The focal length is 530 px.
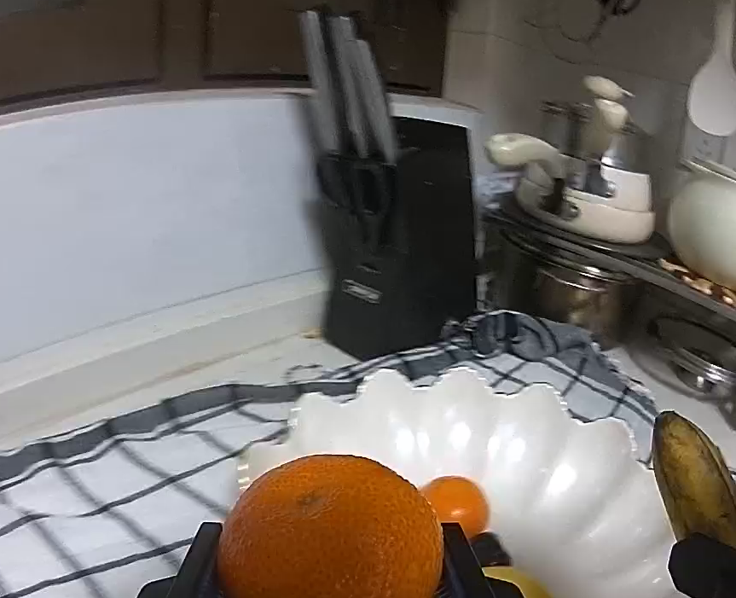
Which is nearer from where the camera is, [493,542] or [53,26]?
[493,542]

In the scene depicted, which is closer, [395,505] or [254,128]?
[395,505]

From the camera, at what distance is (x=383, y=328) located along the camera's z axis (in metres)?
0.492

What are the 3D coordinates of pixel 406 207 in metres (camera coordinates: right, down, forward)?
(0.033, -0.079, 0.445)

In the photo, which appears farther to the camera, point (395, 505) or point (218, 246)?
point (218, 246)

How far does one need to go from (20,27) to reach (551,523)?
1.858 feet

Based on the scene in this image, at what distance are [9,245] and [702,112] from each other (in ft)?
2.301

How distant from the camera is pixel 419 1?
614 millimetres

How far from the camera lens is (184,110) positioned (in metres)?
0.401

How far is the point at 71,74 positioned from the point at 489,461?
0.465 metres

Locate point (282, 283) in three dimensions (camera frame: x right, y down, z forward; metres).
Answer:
(-0.087, -0.017, 0.537)

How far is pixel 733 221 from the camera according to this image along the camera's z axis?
463mm

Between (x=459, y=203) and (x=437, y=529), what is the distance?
1.399 feet

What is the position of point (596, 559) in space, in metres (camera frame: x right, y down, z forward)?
(0.155, 0.162, 0.290)

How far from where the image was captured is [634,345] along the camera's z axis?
0.627m

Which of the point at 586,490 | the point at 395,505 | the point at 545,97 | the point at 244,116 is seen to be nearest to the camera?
the point at 395,505

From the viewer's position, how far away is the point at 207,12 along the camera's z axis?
44.3 cm

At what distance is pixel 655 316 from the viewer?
1.994 feet

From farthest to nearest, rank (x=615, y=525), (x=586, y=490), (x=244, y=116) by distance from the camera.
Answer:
1. (x=244, y=116)
2. (x=586, y=490)
3. (x=615, y=525)

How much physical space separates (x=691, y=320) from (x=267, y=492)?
0.698m

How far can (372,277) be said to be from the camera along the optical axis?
49.3cm

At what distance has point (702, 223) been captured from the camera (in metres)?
0.492
